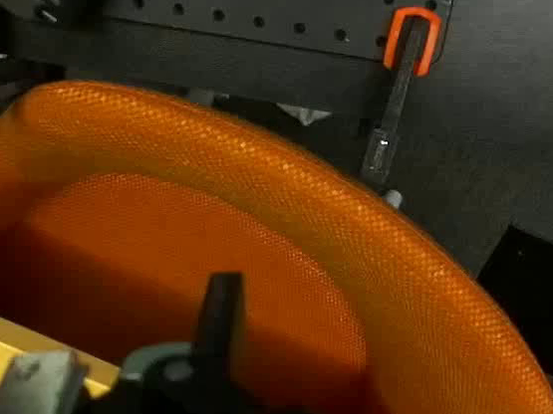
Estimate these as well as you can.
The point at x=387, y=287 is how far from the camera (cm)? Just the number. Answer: 49.9
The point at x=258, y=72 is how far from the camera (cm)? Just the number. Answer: 47.7
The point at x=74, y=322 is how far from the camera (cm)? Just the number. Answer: 93.6
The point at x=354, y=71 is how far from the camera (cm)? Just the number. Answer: 46.4
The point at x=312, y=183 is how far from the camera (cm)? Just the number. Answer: 45.3
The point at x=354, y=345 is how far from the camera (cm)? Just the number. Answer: 89.2
